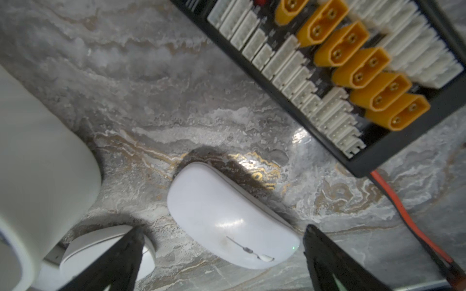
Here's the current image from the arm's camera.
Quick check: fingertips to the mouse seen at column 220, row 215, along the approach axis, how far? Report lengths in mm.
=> Close to 18 millimeters.
